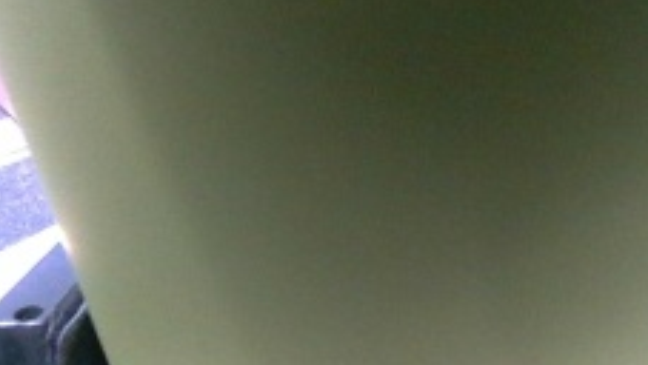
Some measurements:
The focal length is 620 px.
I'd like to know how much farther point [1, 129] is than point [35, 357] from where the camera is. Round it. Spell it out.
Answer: one hundred sixty-one centimetres
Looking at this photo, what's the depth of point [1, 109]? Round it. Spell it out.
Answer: one hundred seventy-six centimetres
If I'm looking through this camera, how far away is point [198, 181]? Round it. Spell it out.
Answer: five centimetres
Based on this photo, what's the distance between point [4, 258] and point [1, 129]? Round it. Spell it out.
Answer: one hundred fifty centimetres
